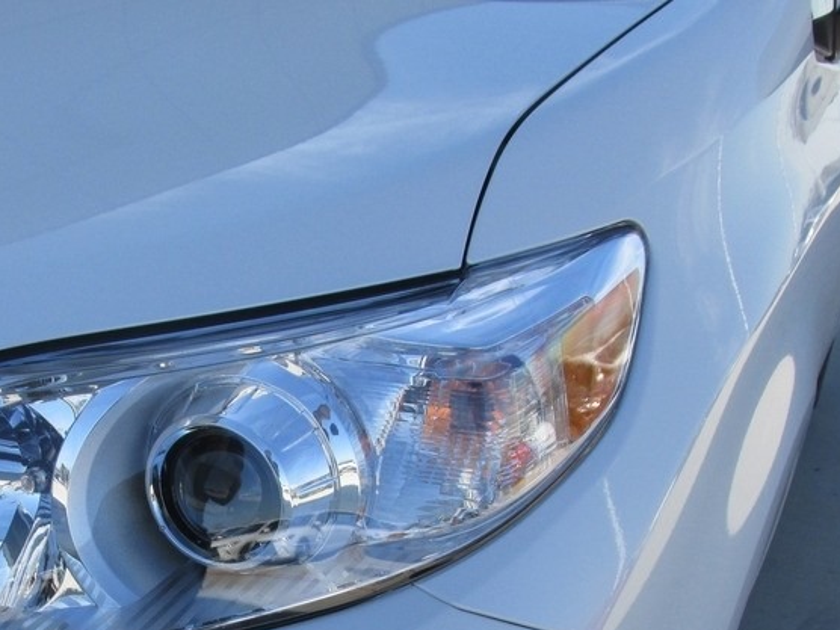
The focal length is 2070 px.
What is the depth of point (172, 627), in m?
1.127
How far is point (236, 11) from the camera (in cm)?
137.2
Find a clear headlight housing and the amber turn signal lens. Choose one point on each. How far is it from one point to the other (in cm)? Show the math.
Clear headlight housing: pixel (165, 485), depth ≈ 116.5 cm
Amber turn signal lens: pixel (599, 352), depth ≈ 119.6 cm
Offset across the image ≈ 26.1 cm
Depth offset = 119.6 − 116.5 = 3.1 cm
Distance = √(offset across the image² + depth offset²) = √(26.1² + 3.1²) = 26.3 cm
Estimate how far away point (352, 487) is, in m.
1.155
